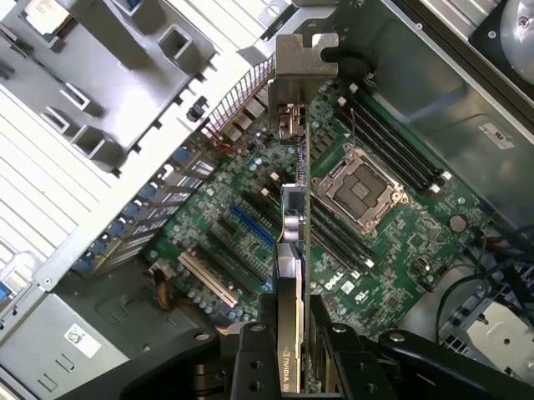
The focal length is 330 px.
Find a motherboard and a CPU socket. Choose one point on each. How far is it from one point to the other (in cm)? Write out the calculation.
Motherboard: at (395, 218), depth ≈ 39.0 cm
CPU socket: at (359, 191), depth ≈ 38.7 cm
Offset in the image plane ≈ 5.5 cm
Depth offset = 39.0 - 38.7 = 0.3 cm
Distance = sqrt(offset in the image plane^2 + depth offset^2) = sqrt(5.5^2 + 0.3^2) = 5.5 cm
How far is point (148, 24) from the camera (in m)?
0.388
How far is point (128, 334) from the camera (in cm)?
26.9
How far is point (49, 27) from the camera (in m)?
0.382
